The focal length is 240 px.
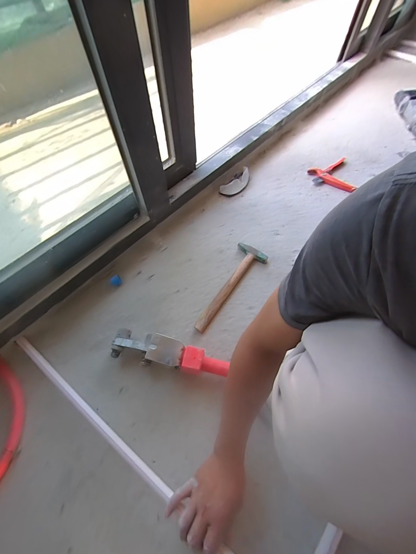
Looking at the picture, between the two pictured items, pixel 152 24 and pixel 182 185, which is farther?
pixel 182 185

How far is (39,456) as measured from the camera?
0.518 m

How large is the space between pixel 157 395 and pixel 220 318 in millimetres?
244

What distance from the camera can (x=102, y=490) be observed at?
49.8cm

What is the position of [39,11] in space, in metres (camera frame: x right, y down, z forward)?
(-0.836, -1.314, 1.212)

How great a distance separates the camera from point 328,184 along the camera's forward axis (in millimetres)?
917

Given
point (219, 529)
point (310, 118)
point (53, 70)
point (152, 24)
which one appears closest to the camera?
point (219, 529)

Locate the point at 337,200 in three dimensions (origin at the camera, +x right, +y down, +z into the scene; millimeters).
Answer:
(464, -274, 879)

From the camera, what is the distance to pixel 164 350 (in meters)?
0.551

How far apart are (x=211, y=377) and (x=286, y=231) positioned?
0.533 m

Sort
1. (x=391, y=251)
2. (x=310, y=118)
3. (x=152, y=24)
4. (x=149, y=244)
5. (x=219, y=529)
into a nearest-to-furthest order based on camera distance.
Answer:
(x=391, y=251) → (x=219, y=529) → (x=152, y=24) → (x=149, y=244) → (x=310, y=118)

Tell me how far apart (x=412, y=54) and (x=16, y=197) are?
7.248 feet

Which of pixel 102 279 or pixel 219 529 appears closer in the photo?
pixel 219 529

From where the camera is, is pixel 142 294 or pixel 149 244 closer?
pixel 142 294

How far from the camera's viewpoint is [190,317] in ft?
2.208

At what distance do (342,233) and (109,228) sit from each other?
623 millimetres

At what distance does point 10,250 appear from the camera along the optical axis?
2.719 ft

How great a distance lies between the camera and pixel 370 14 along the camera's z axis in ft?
3.674

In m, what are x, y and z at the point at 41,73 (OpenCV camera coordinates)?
(-0.869, -1.063, 1.275)

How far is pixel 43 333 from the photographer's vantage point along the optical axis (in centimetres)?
61.5

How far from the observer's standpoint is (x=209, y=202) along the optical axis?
2.865ft

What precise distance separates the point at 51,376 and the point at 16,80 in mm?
1560

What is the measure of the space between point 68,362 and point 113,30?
0.680 meters
